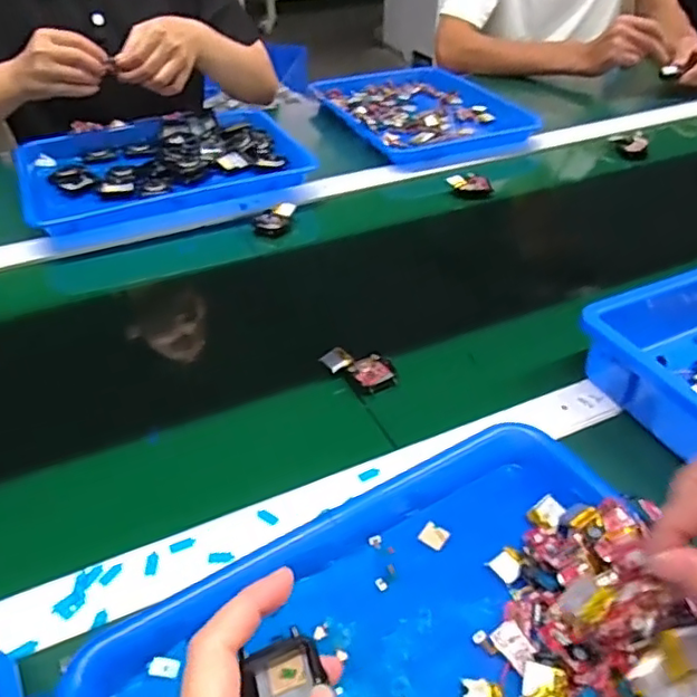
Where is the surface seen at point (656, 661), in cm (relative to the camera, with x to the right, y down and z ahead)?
(14.3, 14.5, 29.7)

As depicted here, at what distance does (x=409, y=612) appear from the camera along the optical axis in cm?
37.1

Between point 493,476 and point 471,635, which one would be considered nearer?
point 471,635

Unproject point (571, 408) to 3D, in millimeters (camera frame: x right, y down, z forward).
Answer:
(176, 47, 505)

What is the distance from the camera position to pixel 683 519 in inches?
10.57

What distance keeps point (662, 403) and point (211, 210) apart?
517 mm

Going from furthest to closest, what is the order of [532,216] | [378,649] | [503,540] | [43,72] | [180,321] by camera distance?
1. [532,216]
2. [180,321]
3. [43,72]
4. [503,540]
5. [378,649]

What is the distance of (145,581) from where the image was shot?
1.279 ft

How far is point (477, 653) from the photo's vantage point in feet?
1.157

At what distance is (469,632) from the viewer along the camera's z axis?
362 millimetres

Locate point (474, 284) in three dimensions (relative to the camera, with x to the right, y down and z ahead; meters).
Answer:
(0.352, -0.180, 1.795)

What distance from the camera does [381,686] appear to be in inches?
13.39

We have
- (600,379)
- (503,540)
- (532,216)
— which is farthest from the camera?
(532,216)

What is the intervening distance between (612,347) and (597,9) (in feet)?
3.357

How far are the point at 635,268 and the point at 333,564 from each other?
1741 mm

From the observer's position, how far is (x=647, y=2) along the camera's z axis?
126.2 cm

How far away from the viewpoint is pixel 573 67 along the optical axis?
40.81 inches

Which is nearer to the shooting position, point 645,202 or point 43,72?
point 43,72

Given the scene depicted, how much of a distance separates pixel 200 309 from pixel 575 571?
96.9cm

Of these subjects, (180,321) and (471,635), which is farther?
(180,321)

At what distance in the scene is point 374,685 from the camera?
0.341 metres

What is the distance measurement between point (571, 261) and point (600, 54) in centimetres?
69.1

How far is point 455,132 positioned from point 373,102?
0.466 feet
